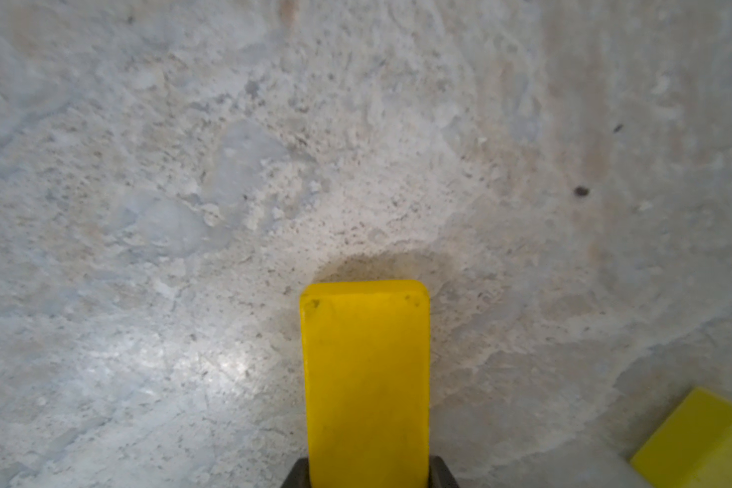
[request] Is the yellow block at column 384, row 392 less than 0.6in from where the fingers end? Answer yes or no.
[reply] no
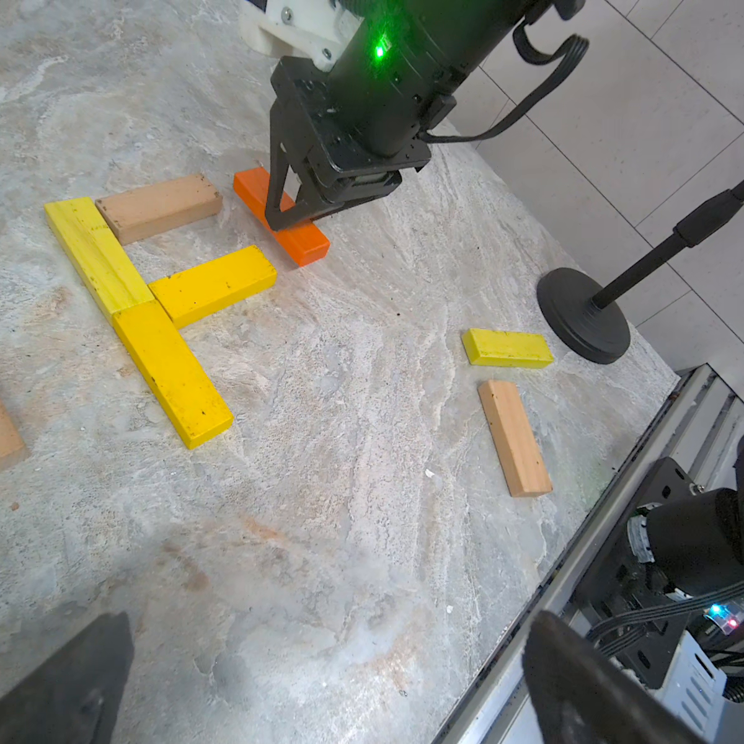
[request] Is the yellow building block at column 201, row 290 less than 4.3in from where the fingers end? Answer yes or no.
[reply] no
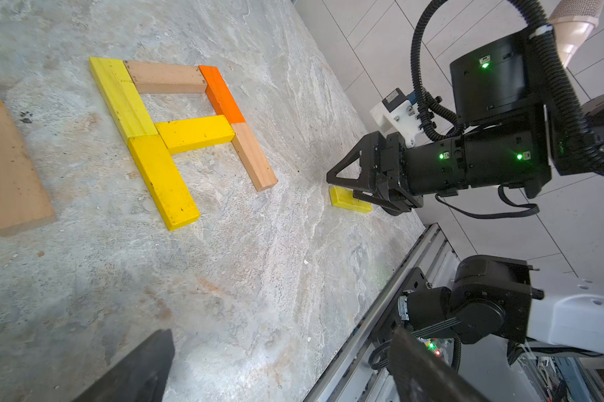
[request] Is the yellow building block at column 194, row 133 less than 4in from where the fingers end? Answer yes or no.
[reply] no
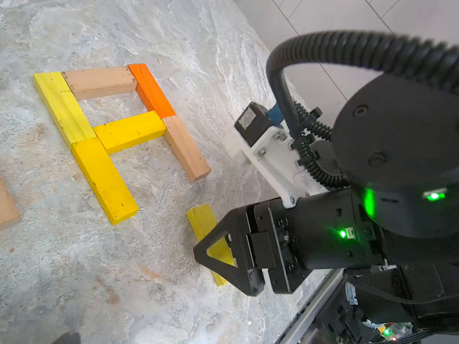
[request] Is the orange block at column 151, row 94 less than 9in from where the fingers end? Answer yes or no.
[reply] no
